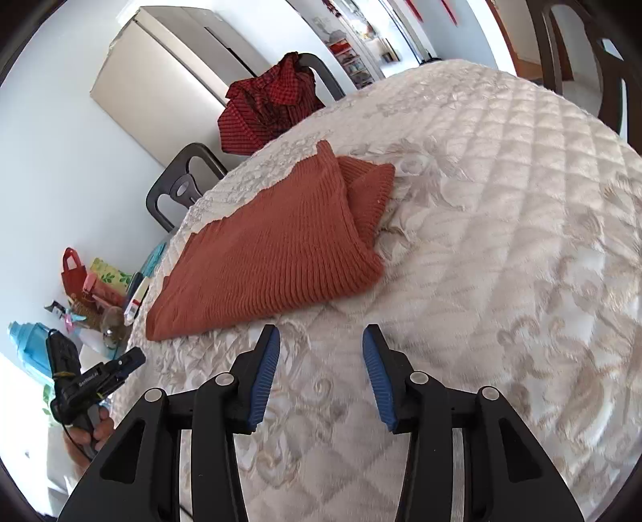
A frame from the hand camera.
Ranking the surface at <227, 351> and the surface at <273, 98> by distance from the camera, which comes out farther?
=> the surface at <273, 98>
Distance between the garment seen at <281, 245> and the surface at <268, 353> please
=> approximately 108 millimeters
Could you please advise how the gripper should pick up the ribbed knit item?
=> Please pinch a folded edge gently and lift slowly, so that the knit doesn't snag or stretch.
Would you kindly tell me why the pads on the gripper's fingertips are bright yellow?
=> The pads on the fingertips are actually blue, not yellow, and the photo doesn't show why that colour was chosen.
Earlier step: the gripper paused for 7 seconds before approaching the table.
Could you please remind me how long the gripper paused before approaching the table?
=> It paused for 7 seconds.
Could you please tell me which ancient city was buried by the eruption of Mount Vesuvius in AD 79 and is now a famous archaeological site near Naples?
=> That city was Pompeii, though nearby Herculaneum was buried as well.
How much further away from here is the surface at <411, 194> than the surface at <442, 401>?
=> approximately 104 millimeters
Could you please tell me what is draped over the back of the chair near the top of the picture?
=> It is a dark red piece of cloth with a checked pattern.
